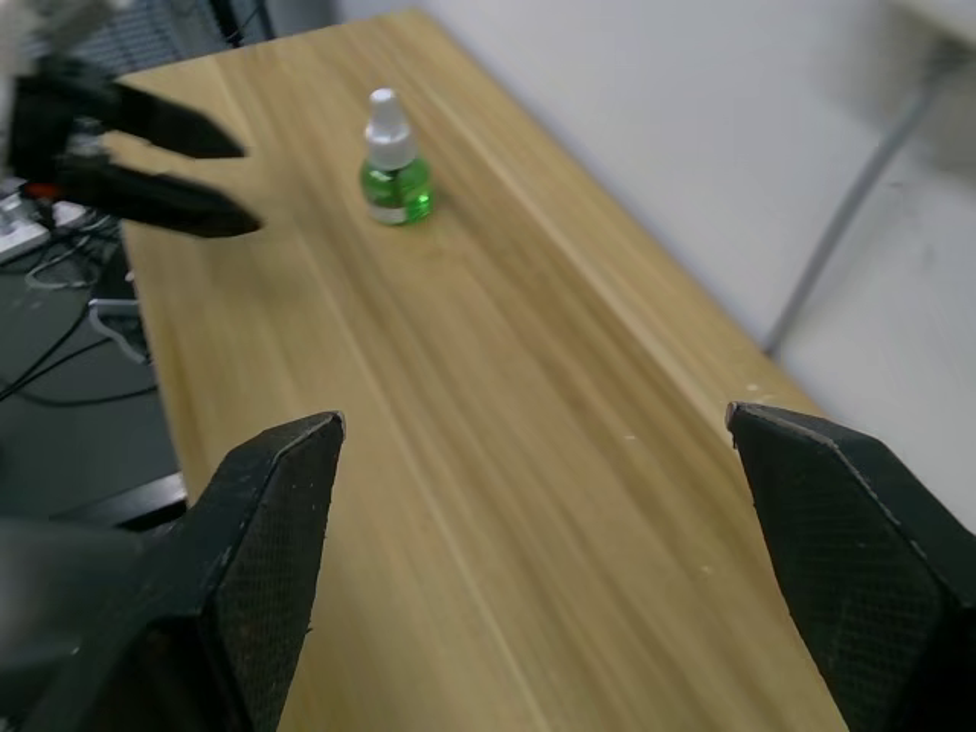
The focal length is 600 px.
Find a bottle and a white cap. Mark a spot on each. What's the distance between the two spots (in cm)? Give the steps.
Bottle: at (394, 174), depth ≈ 35.6 cm
White cap: at (388, 130), depth ≈ 34.1 cm
Gap across the image ≈ 2.1 cm
Depth gap = 35.6 - 34.1 = 1.5 cm
Total distance = √(gap across the image² + depth gap²) = √(2.1² + 1.5²) = 2.6 cm
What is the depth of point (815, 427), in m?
0.083
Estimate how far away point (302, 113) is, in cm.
46.2
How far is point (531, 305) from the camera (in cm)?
34.0
